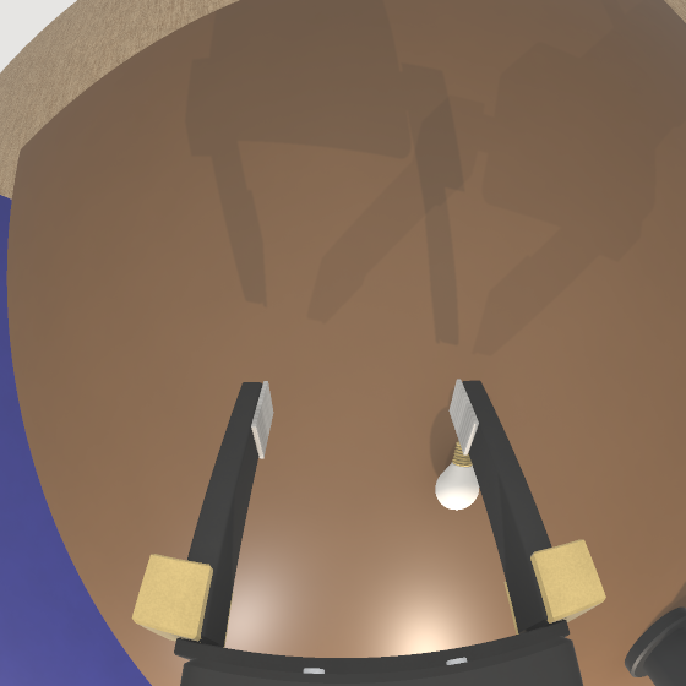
Depth comparison of the spot at pixel (379, 175) and the bulb near (457, 483): the farther is the spot at pixel (379, 175).
The estimated depth of the spot at pixel (523, 244) from the camera is 19.2 centimetres.
From the lens, the spot at pixel (518, 91) is about 19.4 centimetres away.
In camera coordinates, the spot at pixel (201, 361) has a depth of 21.7 centimetres.
